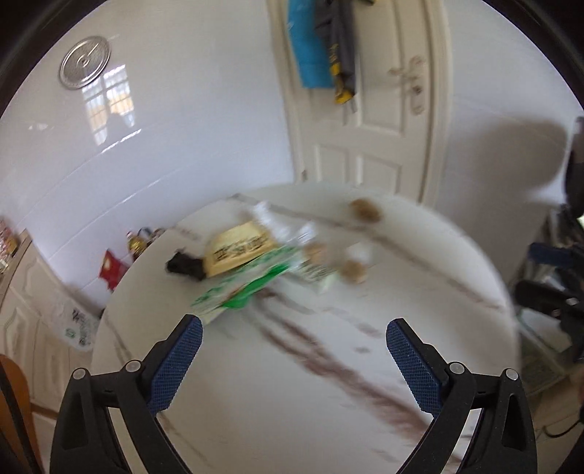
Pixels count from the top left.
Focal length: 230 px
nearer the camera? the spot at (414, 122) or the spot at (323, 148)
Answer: The spot at (414, 122)
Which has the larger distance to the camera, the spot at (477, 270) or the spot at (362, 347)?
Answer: The spot at (477, 270)
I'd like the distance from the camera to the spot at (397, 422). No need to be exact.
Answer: 140 millimetres
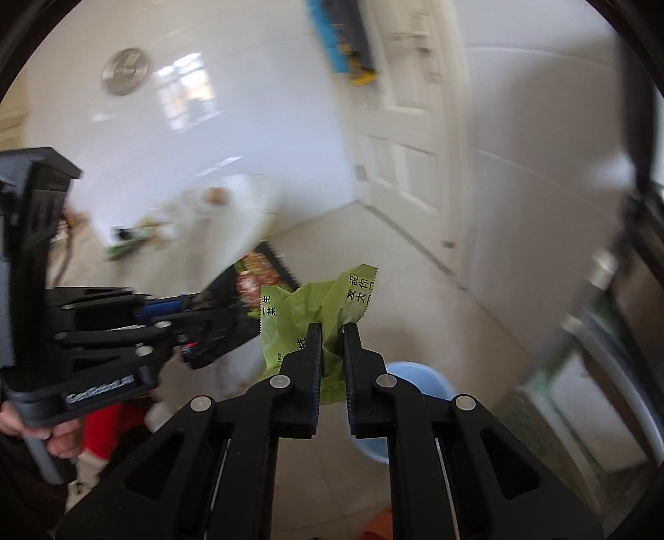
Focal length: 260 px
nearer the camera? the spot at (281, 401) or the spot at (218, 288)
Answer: The spot at (281, 401)
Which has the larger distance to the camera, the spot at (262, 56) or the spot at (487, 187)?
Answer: The spot at (262, 56)
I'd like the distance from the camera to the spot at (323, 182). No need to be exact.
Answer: 1577 millimetres
